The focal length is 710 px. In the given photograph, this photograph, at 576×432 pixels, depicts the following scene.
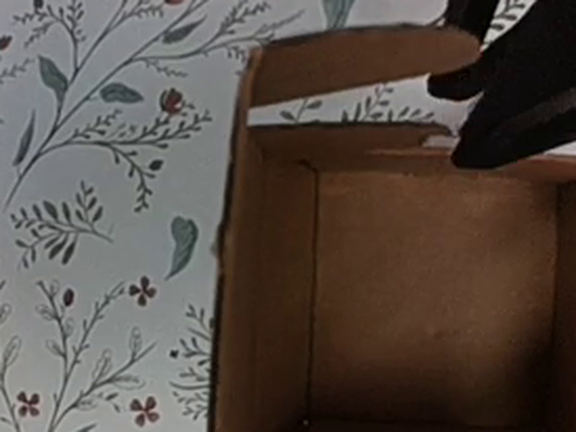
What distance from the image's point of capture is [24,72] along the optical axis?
0.342 meters

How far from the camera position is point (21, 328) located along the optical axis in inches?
12.91

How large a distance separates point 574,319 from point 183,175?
177mm

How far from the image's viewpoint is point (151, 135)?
323mm

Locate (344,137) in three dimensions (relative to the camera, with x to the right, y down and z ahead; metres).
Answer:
(0.019, -0.026, 0.233)

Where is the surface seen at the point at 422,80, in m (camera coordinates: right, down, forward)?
(0.058, -0.057, 0.300)

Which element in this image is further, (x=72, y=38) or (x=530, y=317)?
(x=72, y=38)

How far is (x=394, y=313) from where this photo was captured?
0.278m

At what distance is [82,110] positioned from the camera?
1.090 ft

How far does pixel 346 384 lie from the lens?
0.278 metres

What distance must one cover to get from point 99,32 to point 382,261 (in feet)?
0.578

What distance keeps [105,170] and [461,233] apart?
0.537 ft

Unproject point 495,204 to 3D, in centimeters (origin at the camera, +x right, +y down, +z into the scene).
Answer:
(8.2, -0.5, 27.6)

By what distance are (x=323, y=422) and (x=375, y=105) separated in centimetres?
13.3

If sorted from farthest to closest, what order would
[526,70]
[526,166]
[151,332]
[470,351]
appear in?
[151,332] > [470,351] > [526,166] > [526,70]

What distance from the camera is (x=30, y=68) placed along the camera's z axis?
34.1 centimetres

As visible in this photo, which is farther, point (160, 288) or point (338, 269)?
point (160, 288)

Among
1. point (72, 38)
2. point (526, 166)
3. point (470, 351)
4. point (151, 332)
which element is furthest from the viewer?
point (72, 38)

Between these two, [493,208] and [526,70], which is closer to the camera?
[526,70]

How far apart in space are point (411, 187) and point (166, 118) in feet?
0.384

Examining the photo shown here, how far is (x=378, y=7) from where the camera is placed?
0.307 meters

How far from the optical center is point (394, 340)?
0.909 feet

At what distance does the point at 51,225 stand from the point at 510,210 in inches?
8.21
